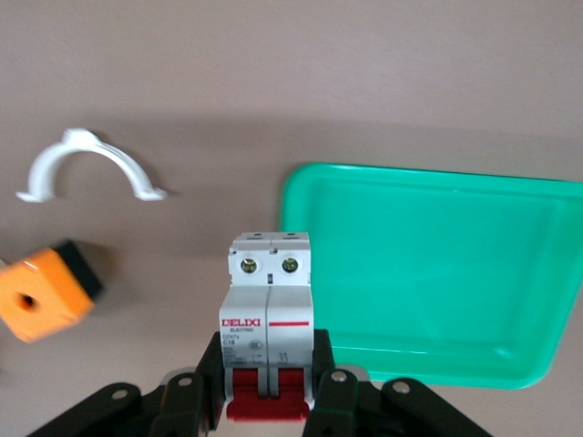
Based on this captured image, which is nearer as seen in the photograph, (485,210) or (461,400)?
(485,210)

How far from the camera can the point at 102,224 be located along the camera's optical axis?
1.327ft

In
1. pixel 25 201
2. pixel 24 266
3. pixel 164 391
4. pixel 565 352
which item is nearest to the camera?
pixel 164 391

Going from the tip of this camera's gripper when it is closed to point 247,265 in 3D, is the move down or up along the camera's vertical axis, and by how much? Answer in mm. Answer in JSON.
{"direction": "up", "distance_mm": 39}

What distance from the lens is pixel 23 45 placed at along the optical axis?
343 millimetres

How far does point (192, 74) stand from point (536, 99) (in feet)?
1.120

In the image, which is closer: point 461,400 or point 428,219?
point 428,219

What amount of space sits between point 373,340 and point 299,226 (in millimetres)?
186

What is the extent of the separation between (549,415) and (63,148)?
2.274 feet

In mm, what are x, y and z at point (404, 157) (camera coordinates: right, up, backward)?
(115, 66, -369)

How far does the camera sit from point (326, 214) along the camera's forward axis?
0.394 meters

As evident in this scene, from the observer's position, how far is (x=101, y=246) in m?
0.414

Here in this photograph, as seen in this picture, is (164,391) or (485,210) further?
(485,210)

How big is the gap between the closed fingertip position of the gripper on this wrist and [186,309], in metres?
0.307

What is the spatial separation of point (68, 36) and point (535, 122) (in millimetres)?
470

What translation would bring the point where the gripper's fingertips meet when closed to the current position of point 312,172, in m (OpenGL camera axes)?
(0.030, 0.108, -0.193)

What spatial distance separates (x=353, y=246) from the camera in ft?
1.330

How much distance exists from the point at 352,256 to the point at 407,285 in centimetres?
7.8

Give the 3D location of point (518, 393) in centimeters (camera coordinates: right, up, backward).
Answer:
(30.3, -23.4, -47.0)

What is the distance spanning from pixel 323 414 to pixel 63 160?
1.329 feet

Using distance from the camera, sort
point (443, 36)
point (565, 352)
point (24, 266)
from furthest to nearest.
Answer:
1. point (565, 352)
2. point (24, 266)
3. point (443, 36)

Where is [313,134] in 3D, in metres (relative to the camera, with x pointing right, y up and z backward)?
(0.021, 0.088, -0.364)

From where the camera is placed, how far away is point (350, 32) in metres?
0.331

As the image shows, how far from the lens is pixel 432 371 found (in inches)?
17.14

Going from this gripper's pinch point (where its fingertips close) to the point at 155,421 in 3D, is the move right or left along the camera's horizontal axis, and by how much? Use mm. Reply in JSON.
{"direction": "left", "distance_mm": 25}

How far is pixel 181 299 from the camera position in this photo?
0.435 m

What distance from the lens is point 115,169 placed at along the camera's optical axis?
1.254ft
